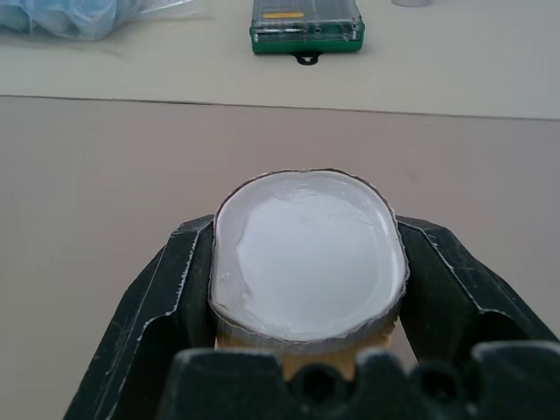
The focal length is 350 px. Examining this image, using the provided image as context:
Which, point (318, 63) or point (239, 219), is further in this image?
point (318, 63)

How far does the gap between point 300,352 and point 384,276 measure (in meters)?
0.03

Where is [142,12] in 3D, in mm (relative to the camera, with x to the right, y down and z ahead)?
(-152, -221, 393)

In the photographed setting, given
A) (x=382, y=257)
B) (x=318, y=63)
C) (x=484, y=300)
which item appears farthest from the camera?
(x=318, y=63)

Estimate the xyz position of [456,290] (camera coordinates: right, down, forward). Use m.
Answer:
(0.033, 0.015, 0.063)

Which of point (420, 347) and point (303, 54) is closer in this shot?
point (420, 347)

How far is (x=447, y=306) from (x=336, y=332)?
2.2 cm

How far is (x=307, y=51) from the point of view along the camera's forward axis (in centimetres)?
34.4

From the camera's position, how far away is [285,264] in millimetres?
82

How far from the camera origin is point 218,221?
91 millimetres

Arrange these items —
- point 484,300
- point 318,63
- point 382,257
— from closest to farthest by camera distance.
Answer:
point 484,300
point 382,257
point 318,63

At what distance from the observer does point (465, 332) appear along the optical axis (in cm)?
6.1

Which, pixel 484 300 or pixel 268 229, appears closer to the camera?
pixel 484 300

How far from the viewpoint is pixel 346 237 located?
86 millimetres

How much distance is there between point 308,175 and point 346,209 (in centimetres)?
1.5

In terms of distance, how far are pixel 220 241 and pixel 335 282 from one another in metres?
0.03

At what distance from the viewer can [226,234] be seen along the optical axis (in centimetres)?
8.9

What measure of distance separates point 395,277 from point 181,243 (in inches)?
1.87

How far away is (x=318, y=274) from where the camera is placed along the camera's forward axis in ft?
0.26

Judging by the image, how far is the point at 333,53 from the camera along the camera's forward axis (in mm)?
345

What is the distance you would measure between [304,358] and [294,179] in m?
0.05

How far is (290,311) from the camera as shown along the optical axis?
0.07 metres

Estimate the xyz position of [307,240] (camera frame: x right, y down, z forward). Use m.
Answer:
(0.008, 0.008, 0.086)
